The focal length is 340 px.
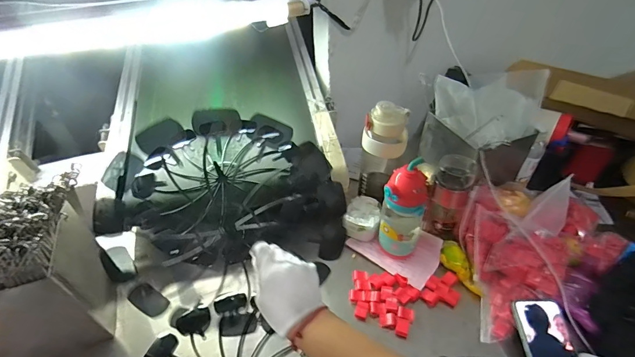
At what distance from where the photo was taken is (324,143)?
730 millimetres

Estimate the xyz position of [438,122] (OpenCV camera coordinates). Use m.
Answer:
(0.247, -0.114, 0.697)

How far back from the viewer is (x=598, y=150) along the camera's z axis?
768 mm

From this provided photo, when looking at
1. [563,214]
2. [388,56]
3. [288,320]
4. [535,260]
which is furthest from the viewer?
[388,56]

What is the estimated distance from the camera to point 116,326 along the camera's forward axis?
611 mm

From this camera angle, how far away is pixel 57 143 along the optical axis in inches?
42.09

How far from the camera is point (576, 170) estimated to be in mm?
805

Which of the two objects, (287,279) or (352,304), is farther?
(352,304)

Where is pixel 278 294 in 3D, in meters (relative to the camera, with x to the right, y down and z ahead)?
(-0.050, 0.149, 0.436)

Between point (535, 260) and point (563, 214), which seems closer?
point (535, 260)

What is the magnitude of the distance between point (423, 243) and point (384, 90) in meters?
0.424

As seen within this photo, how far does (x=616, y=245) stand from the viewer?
2.055 feet

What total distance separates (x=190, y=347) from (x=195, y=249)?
16.9 centimetres

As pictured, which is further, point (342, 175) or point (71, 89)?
point (71, 89)

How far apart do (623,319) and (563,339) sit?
0.118m

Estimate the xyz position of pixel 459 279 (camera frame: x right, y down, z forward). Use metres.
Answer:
(0.266, 0.190, 0.635)

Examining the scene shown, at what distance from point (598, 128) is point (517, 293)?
43.8cm

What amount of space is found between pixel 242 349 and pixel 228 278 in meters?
0.134

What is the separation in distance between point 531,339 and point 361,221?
333 millimetres

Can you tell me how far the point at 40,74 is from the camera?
938 mm

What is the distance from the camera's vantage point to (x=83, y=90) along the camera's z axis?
1.055 meters

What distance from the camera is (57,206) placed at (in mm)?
453

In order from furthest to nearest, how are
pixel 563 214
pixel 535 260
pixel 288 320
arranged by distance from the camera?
pixel 563 214 → pixel 535 260 → pixel 288 320
